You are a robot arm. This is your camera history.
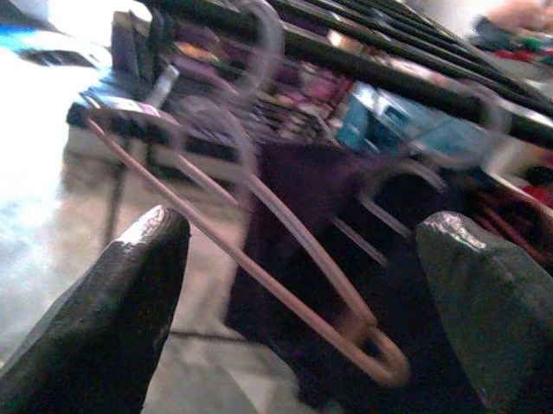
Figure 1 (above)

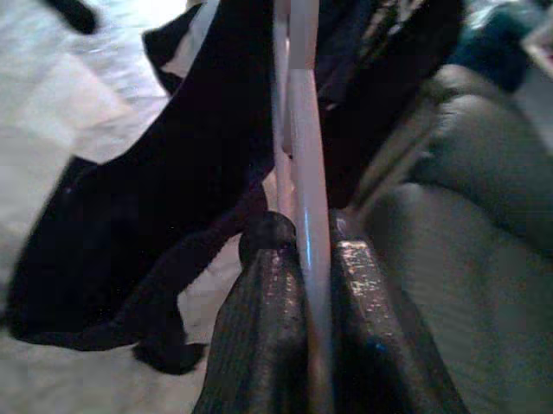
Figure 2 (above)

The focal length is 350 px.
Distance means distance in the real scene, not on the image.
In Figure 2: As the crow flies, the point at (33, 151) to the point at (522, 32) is 48.5 in.
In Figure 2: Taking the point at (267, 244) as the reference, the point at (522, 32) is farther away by 30.0 in.
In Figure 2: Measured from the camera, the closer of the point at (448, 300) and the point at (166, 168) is the point at (166, 168).
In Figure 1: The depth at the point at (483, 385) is 3.0 in.
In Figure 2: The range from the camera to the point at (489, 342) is 21.7 in.
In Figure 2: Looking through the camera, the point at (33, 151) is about 34.2 in away.
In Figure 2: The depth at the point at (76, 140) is 36.8 in.
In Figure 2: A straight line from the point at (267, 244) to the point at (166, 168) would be 5.2 in long.
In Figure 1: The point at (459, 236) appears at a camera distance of 3.3 in.
